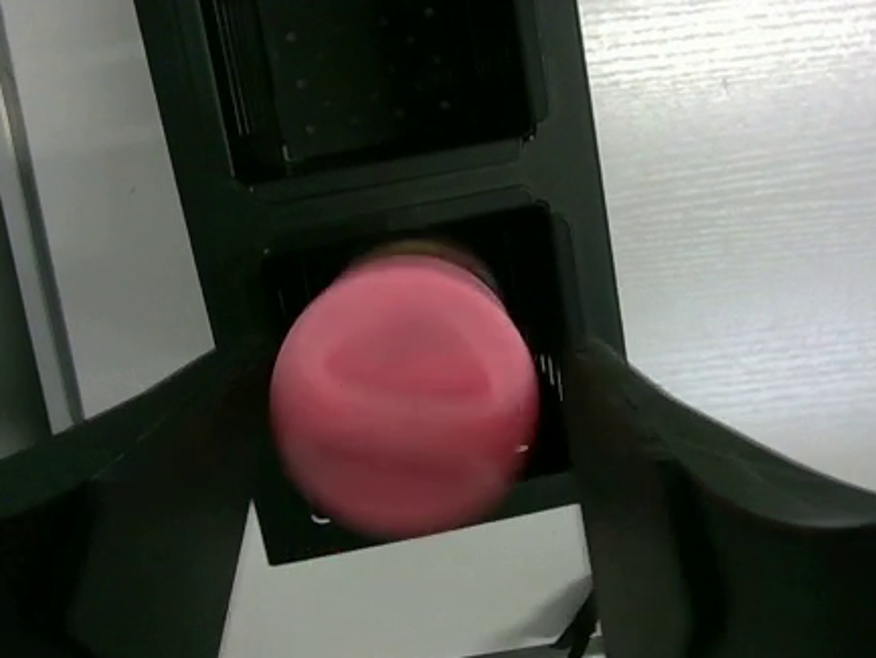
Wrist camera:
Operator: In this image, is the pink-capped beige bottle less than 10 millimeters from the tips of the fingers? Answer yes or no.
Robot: no
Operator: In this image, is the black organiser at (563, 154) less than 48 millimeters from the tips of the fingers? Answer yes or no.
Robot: no
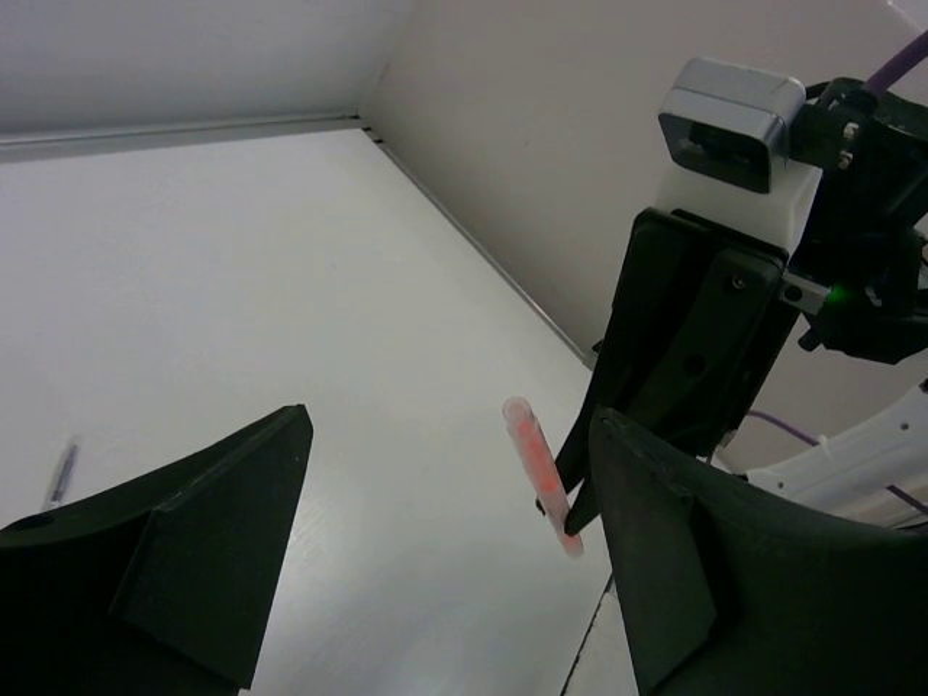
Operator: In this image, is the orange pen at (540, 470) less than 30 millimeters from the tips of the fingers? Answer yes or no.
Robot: no
